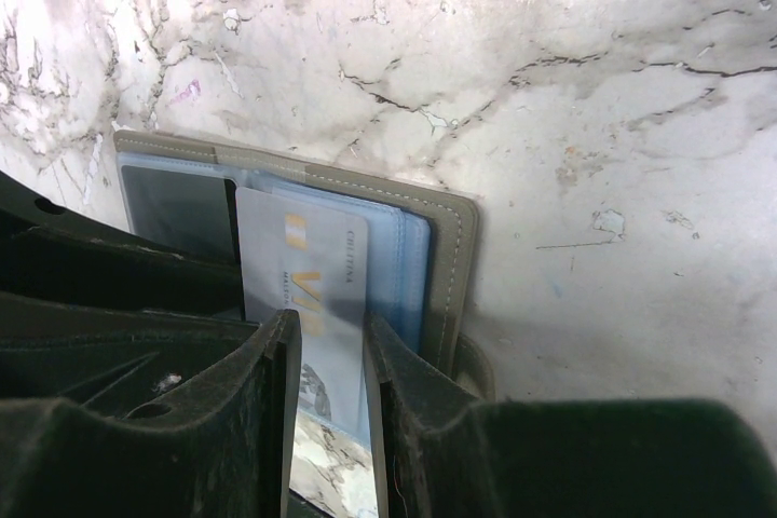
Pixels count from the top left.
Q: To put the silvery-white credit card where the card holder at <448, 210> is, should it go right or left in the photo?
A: Right
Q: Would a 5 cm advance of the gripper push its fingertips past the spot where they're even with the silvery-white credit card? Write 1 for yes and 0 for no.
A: 1
